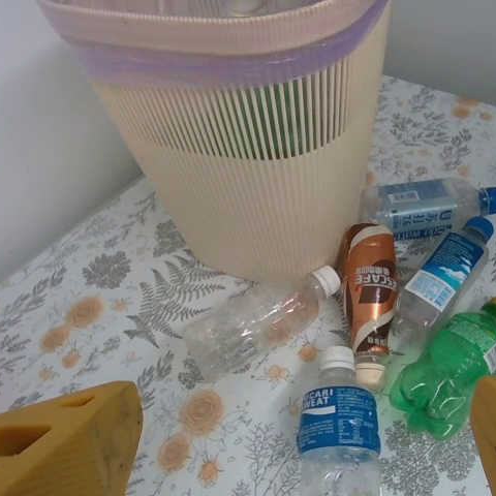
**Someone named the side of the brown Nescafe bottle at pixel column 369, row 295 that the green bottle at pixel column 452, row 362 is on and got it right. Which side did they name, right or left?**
right

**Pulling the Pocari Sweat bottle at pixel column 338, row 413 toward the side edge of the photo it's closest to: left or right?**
right

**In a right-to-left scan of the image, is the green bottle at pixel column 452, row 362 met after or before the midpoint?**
before

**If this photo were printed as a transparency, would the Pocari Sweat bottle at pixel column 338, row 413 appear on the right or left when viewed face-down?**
left

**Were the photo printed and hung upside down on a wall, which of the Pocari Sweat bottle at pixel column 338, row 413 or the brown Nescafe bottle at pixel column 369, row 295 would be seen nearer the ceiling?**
the Pocari Sweat bottle

